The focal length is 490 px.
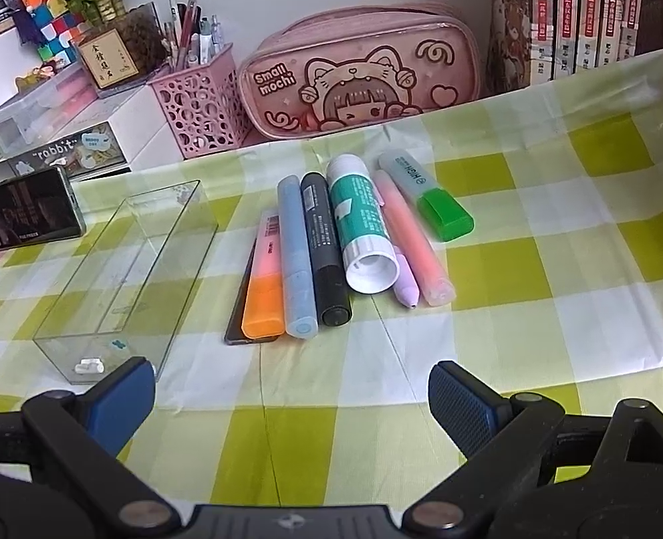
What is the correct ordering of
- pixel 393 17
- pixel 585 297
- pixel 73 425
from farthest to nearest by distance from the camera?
pixel 393 17 > pixel 585 297 > pixel 73 425

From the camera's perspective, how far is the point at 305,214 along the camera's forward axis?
31.8 cm

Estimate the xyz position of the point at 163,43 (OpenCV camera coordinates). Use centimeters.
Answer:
(-18.2, -24.9, 48.7)

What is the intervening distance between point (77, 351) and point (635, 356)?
0.299m

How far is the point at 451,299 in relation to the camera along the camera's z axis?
10.50 inches

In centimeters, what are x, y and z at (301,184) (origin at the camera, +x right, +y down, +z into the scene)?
(-2.0, -5.9, 34.3)

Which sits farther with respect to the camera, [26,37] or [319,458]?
[26,37]

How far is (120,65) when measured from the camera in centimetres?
45.3

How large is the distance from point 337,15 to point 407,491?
426mm

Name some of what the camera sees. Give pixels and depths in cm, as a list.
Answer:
- pink highlighter (414, 242): 29.6 cm
- lilac pen (404, 279): 27.5 cm

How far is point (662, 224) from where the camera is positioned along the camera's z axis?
0.259 metres

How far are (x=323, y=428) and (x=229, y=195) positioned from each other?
26.6 centimetres

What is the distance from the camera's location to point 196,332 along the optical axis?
0.990ft

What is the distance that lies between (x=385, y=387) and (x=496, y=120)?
0.236m

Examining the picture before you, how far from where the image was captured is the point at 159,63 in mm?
487

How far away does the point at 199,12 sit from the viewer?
46.1 centimetres

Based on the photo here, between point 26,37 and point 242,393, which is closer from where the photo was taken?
point 242,393

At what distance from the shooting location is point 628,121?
0.325m
